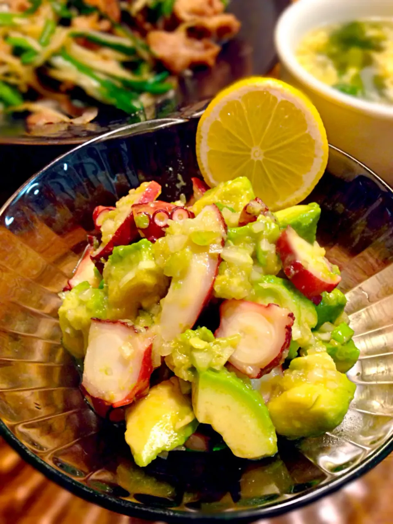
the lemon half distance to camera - 31.7 cm
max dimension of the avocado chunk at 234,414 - 3.7 cm
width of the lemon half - 5.6 cm
